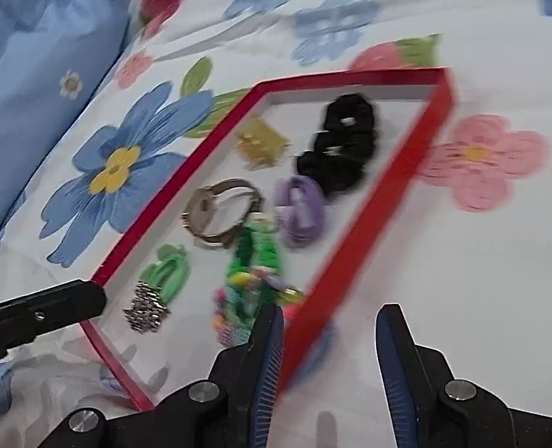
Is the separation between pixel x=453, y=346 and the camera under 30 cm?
Yes
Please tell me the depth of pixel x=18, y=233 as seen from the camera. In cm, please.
51.4 cm
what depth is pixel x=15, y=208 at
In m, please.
0.575 m
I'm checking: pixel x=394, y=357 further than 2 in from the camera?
Yes
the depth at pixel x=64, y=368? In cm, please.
26.0 cm
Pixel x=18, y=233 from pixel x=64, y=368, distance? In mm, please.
352 mm
